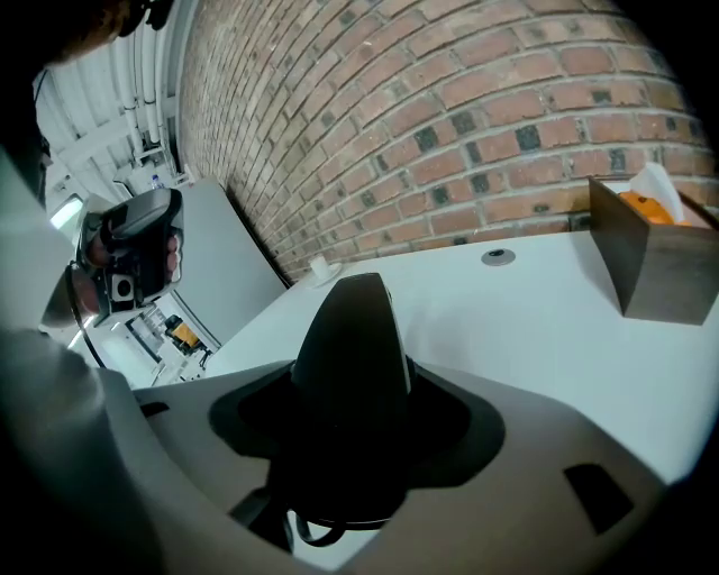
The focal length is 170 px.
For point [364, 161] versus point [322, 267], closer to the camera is point [364, 161].
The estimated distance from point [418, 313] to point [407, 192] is 279 mm.
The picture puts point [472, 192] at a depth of 276 mm.
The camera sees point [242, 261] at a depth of 824 mm.
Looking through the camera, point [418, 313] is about 239 mm away.
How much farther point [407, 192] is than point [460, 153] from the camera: 112 mm.
